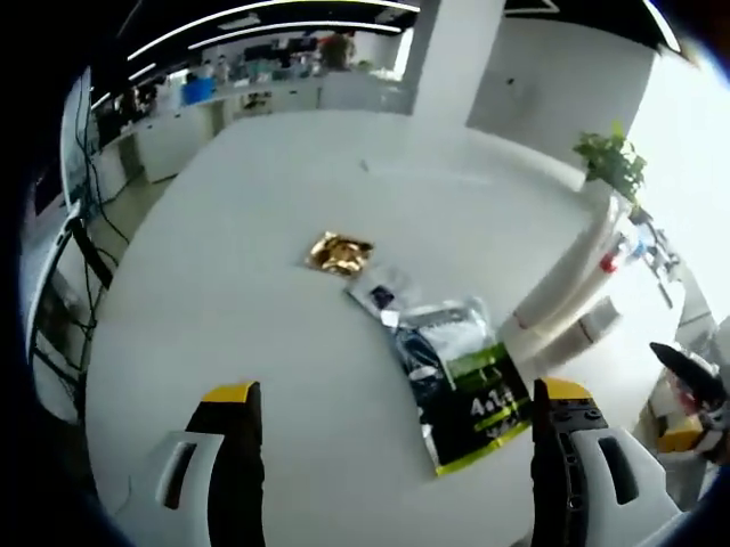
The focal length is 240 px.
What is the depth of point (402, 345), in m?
0.210
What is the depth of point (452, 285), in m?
0.270
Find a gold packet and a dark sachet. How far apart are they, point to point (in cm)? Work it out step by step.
Gold packet: pixel (338, 252), depth ≈ 27.4 cm
Dark sachet: pixel (462, 382), depth ≈ 19.3 cm
Gap in the image plane ≈ 17.3 cm
Depth gap = 27.4 - 19.3 = 8.1 cm
Total distance = √(gap in the image plane² + depth gap²) = √(17.3² + 8.1²) = 19.1 cm
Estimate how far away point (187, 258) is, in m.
0.230
